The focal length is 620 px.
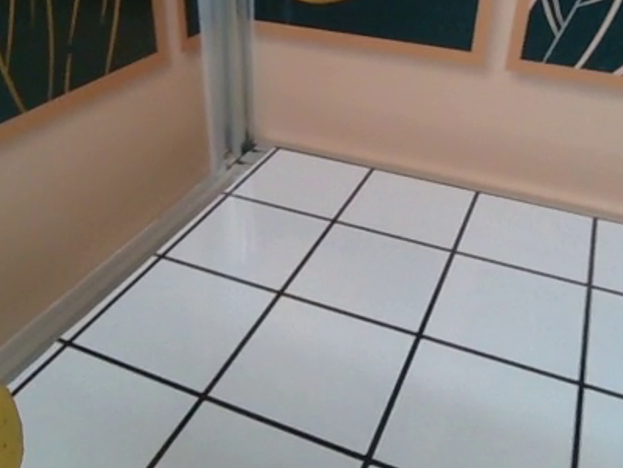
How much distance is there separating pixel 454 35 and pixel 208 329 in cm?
32.9

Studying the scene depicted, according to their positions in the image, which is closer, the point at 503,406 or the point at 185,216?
the point at 503,406

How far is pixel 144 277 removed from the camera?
448 mm

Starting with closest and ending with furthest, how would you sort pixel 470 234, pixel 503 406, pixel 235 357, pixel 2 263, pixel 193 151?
1. pixel 503 406
2. pixel 235 357
3. pixel 2 263
4. pixel 470 234
5. pixel 193 151

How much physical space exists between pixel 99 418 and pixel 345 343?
0.493ft

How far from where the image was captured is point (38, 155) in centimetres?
43.4

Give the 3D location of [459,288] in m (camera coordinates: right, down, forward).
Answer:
(0.105, 0.039, 0.444)

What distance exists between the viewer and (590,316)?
42.1 cm

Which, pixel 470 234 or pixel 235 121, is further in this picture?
pixel 235 121

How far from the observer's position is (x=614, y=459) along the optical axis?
12.97 inches

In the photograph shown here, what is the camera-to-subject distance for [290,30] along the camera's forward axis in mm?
592

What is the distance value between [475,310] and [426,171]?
21.0cm

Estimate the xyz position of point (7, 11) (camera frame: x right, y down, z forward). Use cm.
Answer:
(-19.5, -14.2, 38.6)

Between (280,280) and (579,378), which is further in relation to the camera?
(280,280)

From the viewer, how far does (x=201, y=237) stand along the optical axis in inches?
19.26

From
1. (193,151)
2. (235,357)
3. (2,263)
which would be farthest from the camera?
(193,151)

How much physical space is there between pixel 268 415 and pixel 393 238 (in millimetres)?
193

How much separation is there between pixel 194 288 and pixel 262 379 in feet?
0.32

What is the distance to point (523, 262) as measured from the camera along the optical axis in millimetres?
469

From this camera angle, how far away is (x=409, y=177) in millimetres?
574

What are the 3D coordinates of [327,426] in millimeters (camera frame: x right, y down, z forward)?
(9, 105, 345)

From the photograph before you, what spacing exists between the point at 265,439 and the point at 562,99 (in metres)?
0.38

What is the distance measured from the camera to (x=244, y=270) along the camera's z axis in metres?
0.46
